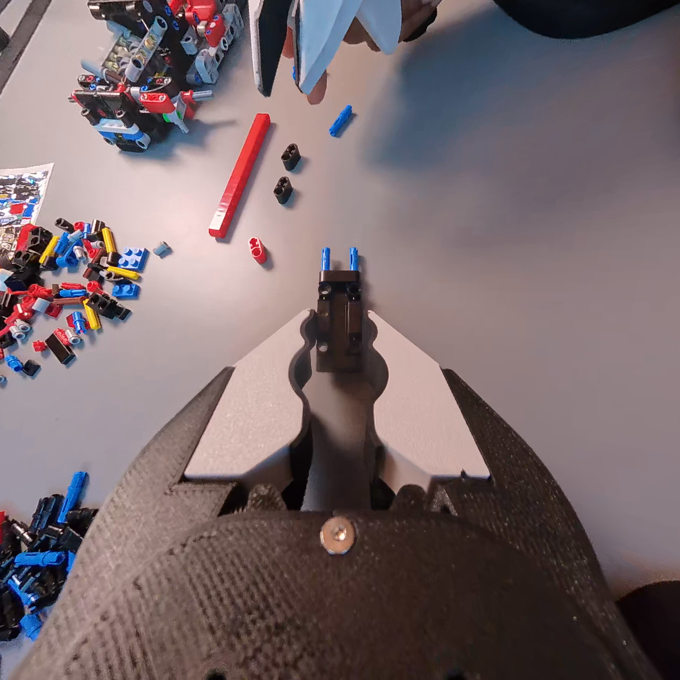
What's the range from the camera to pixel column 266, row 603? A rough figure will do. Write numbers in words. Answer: Four centimetres
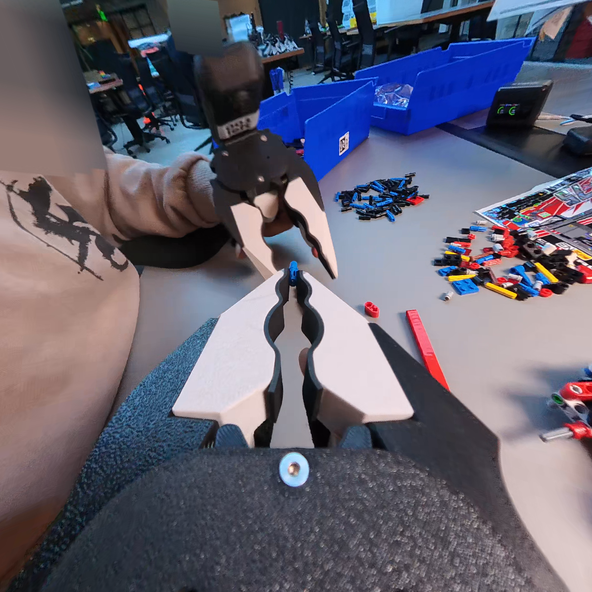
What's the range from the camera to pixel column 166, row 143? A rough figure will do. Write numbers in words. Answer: Four hundred one centimetres
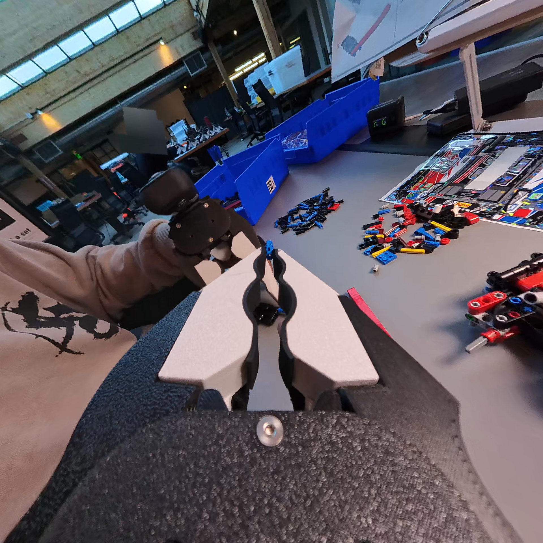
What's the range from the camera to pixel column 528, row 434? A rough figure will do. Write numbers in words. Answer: Thirteen centimetres
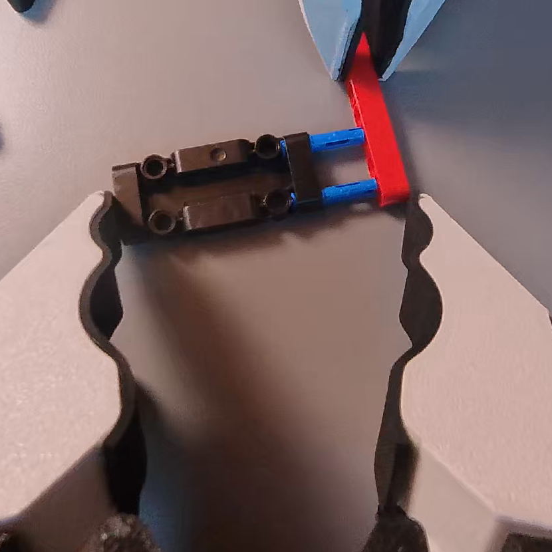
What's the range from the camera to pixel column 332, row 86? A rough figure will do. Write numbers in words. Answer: Sixteen centimetres
